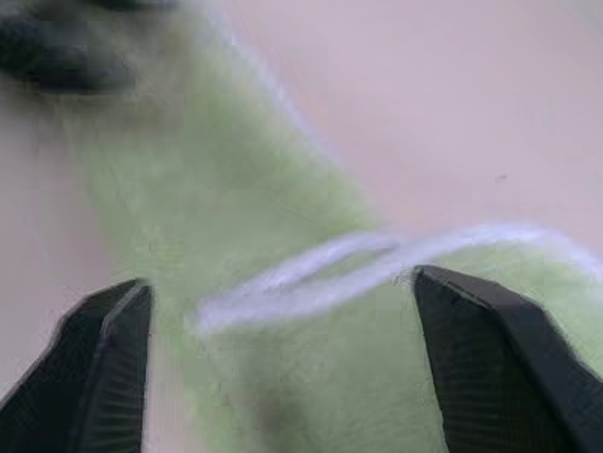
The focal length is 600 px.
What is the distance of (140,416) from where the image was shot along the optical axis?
79mm

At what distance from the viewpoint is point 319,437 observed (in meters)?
0.166

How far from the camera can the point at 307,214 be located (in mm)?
235

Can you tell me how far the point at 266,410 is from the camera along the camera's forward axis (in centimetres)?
17.1

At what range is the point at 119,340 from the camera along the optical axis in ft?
0.243

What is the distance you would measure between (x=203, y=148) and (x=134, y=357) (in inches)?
7.11

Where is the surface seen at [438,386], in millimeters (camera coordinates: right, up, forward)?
(21, -25, 95)

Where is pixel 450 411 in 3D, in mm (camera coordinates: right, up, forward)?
(22, -27, 89)

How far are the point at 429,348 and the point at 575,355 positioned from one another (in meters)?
0.028

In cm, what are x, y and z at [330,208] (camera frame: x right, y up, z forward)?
(1.1, 0.7, 24.0)

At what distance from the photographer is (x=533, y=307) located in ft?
0.274

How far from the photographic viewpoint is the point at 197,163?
0.246m

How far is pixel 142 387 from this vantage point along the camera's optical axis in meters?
0.082

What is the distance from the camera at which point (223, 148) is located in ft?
0.833
